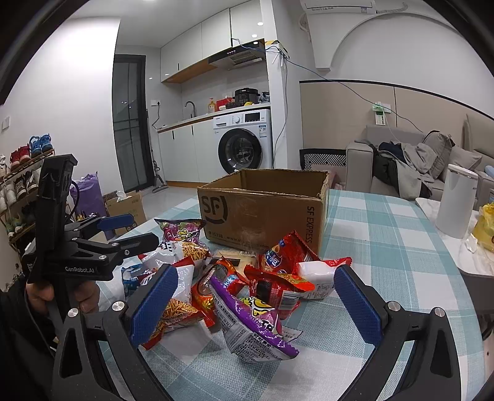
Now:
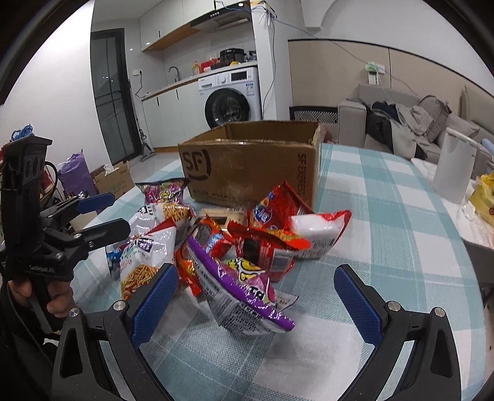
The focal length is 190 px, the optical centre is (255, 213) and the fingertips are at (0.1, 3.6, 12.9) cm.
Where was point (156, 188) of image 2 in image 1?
[175, 226]
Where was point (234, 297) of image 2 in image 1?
[248, 328]
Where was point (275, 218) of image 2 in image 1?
[284, 264]
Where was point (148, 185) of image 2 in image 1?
[167, 223]
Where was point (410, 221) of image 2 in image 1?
[410, 262]
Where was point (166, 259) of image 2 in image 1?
[184, 292]
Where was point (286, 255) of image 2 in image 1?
[293, 296]
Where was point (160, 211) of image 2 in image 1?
[180, 249]
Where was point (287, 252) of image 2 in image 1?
[294, 293]
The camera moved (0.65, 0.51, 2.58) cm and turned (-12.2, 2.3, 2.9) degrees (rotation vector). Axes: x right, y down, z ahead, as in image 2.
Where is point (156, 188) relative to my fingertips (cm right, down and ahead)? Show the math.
In image 1: (175, 226)
Lens distortion: too large to triangulate
Depth by eye: about 25.8 cm
Right of the camera: about -15.0 cm
Down from the camera: about -3.9 cm
From the fingertips = (right, down, depth) - fingertips = (-15.0, -3.9, 25.8) - (0.1, 3.6, 12.9) = (-15.1, -7.5, 12.9) cm
If I closed now, would that point be between the fingertips? no
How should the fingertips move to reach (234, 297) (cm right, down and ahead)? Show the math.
In image 1: (248, 328)
Lens distortion: too large to triangulate
Depth by eye: about 10.6 cm
Right of the camera: about -1.3 cm
Down from the camera: about 5.1 cm
From the fingertips = (right, down, depth) - fingertips = (-1.3, 5.1, 10.6) - (0.1, 3.6, 12.9) = (-1.4, 1.5, -2.3) cm
If I closed now, would that point be between the fingertips? maybe
